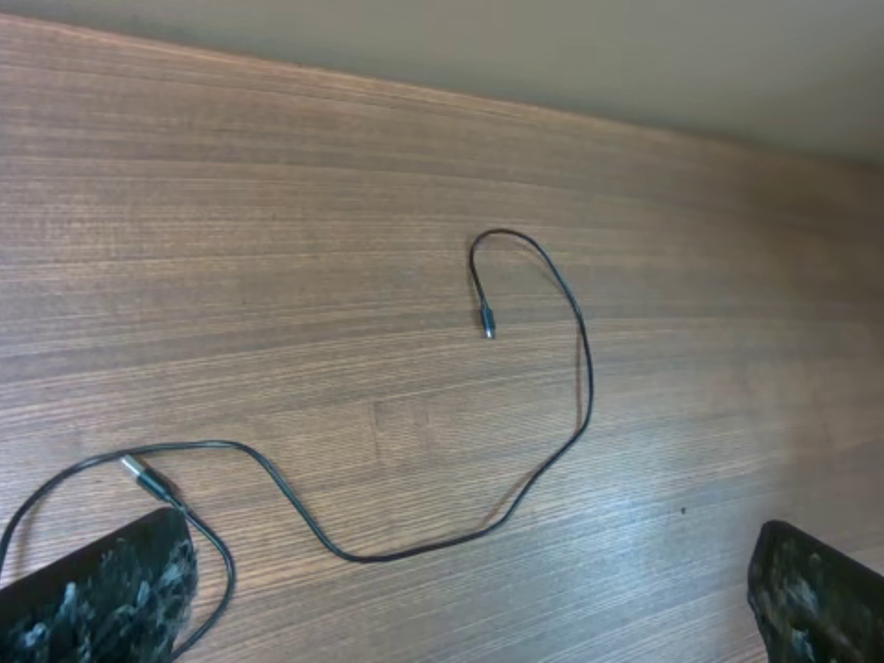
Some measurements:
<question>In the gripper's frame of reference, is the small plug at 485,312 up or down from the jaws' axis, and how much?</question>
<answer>11.7cm down.</answer>
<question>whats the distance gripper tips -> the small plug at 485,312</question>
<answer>Around 37.1cm.</answer>
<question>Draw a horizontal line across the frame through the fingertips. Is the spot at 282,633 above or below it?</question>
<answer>Below.</answer>
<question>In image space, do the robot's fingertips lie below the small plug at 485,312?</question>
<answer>Yes.</answer>
